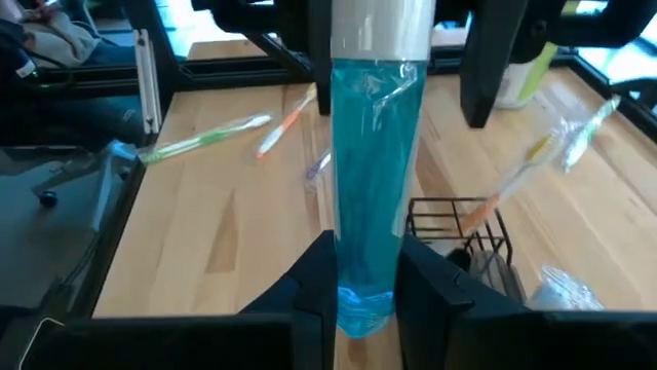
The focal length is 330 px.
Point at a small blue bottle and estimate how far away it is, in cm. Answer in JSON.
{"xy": [382, 27], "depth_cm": 6.3}
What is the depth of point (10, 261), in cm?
127.2
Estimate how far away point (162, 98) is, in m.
0.536
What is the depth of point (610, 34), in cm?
14.1
